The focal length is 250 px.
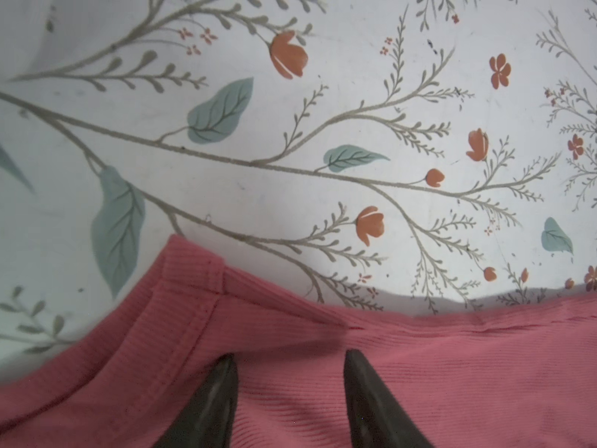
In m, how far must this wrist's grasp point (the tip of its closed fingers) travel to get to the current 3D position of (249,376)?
0.018

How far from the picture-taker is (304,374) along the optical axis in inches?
4.09

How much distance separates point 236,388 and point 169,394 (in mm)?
23

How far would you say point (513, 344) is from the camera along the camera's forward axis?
5.67 inches

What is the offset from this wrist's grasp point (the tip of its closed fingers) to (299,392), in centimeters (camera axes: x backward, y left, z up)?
(-0.9, -0.3, -1.4)

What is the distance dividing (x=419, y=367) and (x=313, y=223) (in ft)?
0.286

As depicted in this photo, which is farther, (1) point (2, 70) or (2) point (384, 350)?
(2) point (384, 350)

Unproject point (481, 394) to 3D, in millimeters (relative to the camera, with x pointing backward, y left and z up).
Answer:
(-139, -100, -87)

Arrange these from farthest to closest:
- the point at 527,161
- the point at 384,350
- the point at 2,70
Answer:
the point at 527,161, the point at 384,350, the point at 2,70

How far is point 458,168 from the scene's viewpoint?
130mm

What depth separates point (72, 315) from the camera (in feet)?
0.271

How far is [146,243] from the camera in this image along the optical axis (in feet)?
0.290

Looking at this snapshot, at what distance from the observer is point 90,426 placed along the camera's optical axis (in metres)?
0.081

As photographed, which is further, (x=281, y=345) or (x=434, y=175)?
(x=434, y=175)

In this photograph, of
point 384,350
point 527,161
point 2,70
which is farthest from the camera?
point 527,161

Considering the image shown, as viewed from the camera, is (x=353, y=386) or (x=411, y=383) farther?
(x=411, y=383)

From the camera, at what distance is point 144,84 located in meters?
0.086

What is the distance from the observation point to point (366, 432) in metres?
0.074

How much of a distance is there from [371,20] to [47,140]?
0.132m

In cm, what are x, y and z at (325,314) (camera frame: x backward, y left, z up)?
(-10.3, -1.1, -3.5)

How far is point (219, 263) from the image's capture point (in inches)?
3.62

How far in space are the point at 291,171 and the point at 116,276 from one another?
73 mm

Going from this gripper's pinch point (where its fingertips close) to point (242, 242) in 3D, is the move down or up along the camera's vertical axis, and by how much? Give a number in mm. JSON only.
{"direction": "up", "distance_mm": 43}

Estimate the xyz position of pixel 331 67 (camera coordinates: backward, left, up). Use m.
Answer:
(-0.107, -0.014, 0.063)

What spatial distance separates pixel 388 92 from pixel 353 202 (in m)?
0.051

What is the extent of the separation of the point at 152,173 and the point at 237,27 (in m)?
0.061

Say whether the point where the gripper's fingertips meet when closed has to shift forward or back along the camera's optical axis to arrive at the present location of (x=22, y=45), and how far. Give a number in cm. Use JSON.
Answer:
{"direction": "back", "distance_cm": 1.9}
